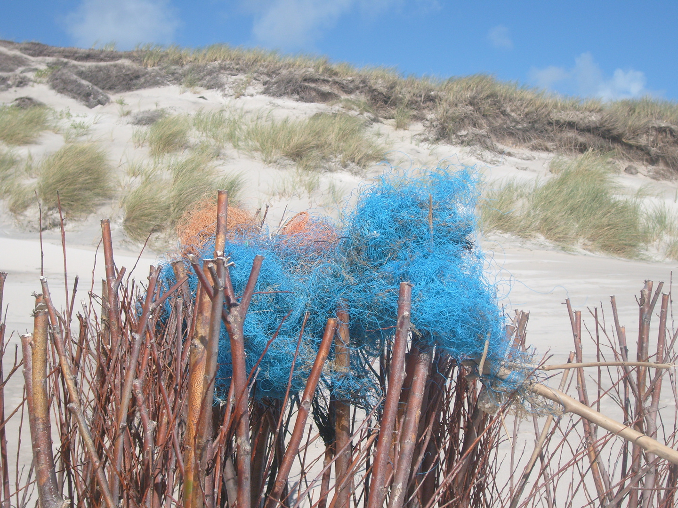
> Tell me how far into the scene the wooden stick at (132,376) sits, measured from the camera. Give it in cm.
102.8
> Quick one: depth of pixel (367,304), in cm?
119.0
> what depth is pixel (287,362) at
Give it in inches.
47.1
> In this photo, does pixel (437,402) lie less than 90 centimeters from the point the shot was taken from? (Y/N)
N
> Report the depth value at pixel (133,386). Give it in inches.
40.6
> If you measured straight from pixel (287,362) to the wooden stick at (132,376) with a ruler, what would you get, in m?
0.286
